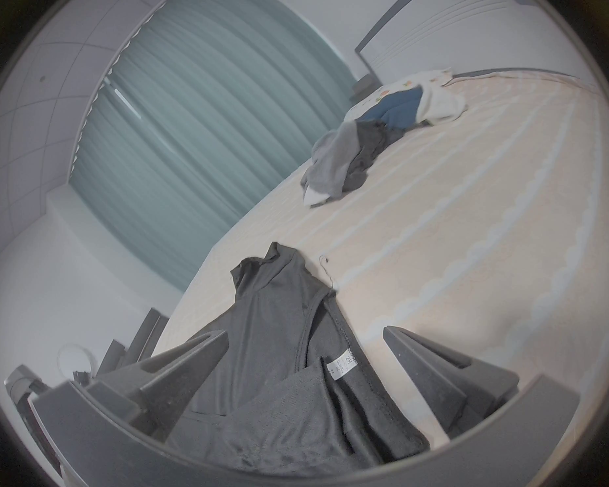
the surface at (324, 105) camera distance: 1266 mm
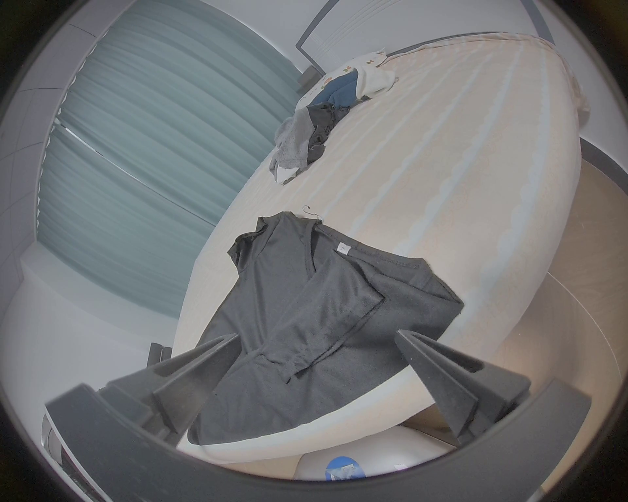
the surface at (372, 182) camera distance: 227 mm
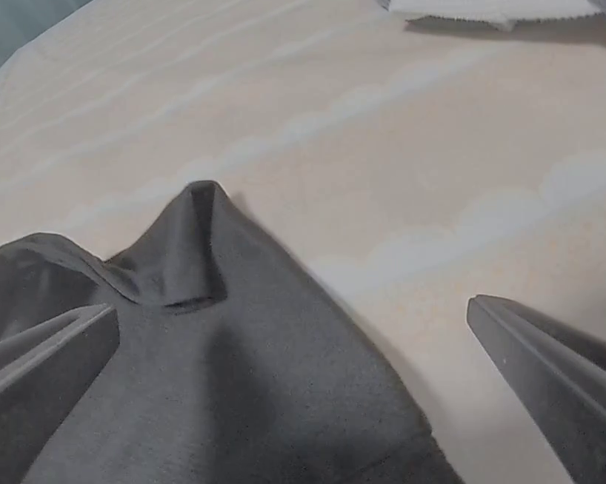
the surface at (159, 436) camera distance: 109 mm
